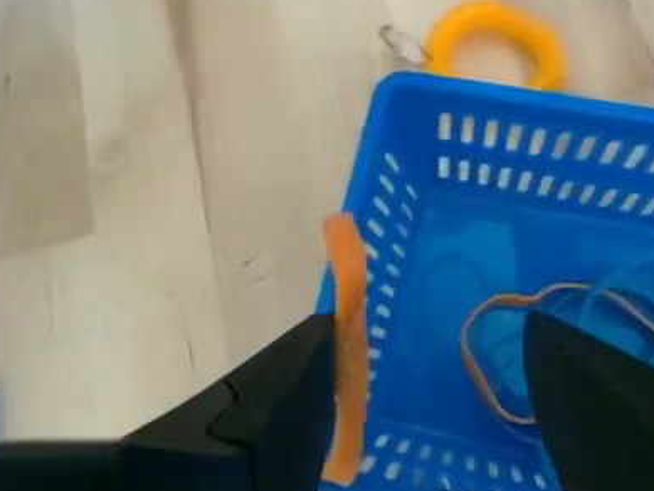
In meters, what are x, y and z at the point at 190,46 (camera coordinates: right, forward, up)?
(-0.058, 0.242, 0.086)

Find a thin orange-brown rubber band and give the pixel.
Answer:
(511, 300)

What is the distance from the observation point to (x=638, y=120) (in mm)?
135

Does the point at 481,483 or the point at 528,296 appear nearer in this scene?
the point at 481,483

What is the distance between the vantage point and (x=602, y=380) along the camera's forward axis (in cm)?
7.1

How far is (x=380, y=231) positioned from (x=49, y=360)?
0.14 metres

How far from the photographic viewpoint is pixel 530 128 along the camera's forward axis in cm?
15.2

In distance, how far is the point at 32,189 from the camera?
24.2 cm

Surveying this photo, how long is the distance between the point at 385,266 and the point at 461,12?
0.11 metres

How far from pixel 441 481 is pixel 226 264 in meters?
0.11

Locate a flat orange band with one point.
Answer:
(343, 348)

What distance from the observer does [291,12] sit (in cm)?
23.5

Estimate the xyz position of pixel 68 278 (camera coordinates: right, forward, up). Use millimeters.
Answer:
(-102, 227, -13)

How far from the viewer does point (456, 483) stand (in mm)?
143

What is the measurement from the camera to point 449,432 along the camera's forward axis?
17.8 cm

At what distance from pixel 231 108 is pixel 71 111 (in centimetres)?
7.3

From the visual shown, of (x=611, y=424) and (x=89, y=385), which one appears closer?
(x=611, y=424)

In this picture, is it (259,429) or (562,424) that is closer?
(259,429)

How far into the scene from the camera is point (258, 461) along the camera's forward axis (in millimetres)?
62
